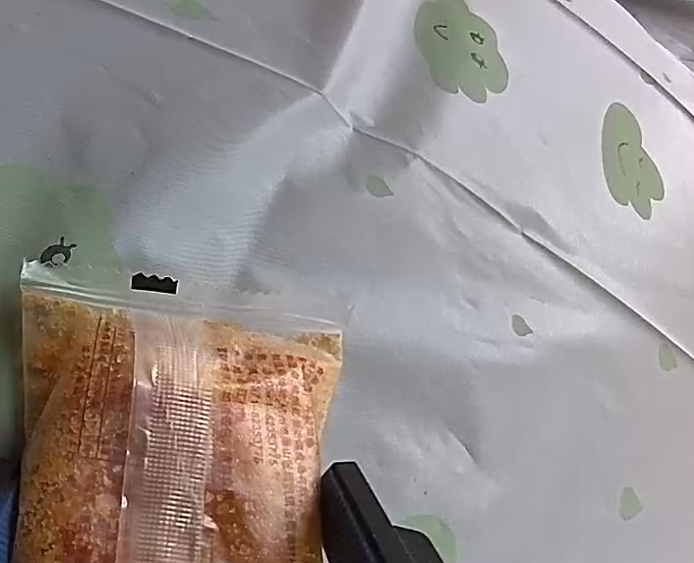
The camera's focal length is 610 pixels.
> Tell me if the surface at <570, 527> is beyond 70mm from the camera.
Yep.
> Please report the distance between the lens and the surface at <158, 501>. No need to be exact.
96mm or so.
> Less than 300mm between the lens and the surface at <498, 535>?
Yep.
> Estimate the true distance between the surface at <570, 527> and the surface at <77, 215>. No need to be exact.
About 161mm, straight-line.
